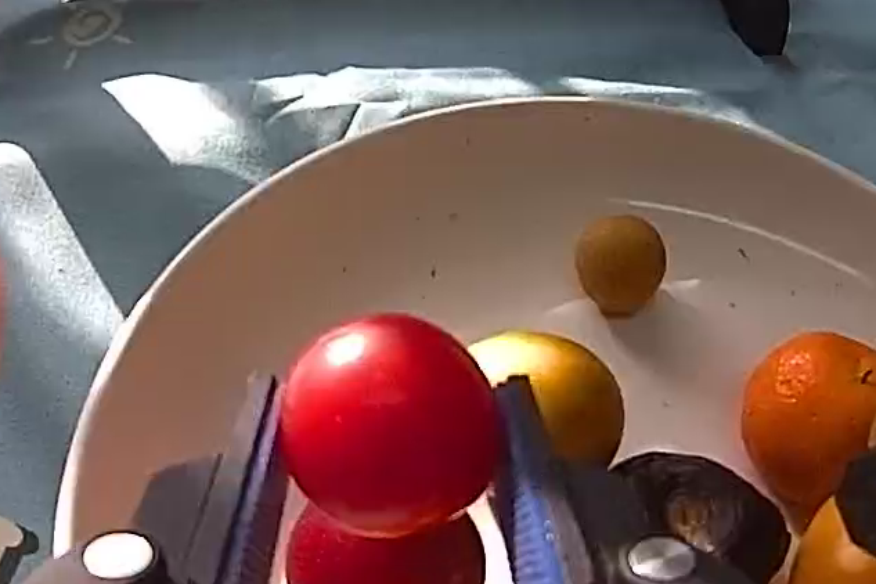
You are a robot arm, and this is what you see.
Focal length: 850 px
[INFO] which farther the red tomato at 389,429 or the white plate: the white plate
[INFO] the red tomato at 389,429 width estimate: 2.8 centimetres
